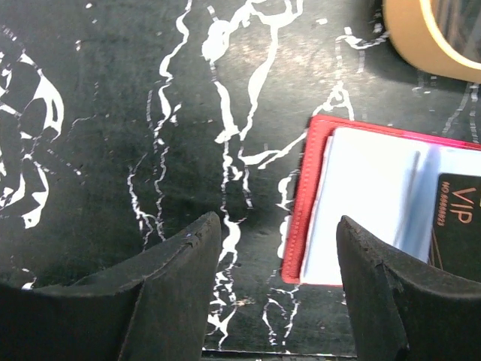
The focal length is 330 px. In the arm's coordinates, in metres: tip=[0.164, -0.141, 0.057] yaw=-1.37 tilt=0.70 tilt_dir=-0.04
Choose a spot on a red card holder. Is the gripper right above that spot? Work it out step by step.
Red card holder: pixel (324, 123)
Where the gripper would land: (262, 199)
Gap right in the image ≈ 0.035 m
Gap up in the image ≈ 0.044 m
Image right, in the arm's axes = (cos(yaw), sin(yaw)) = (cos(-1.37), sin(-1.37)) = (0.199, -0.980)
Image up, in the arm's axes = (-sin(yaw), cos(yaw)) = (0.980, 0.199)
Move = gap right × image right + gap up × image up = 0.035 × (0.199, -0.980) + 0.044 × (0.980, 0.199) = (0.050, -0.026) m
New position = tip + move = (0.164, -0.141) + (0.050, -0.026) = (0.214, -0.167) m
Length of the move = √(0.050² + (-0.026)²) = 0.056 m
Lined up (within 0.02 m)? 0.056 ≥ 0.02, so no
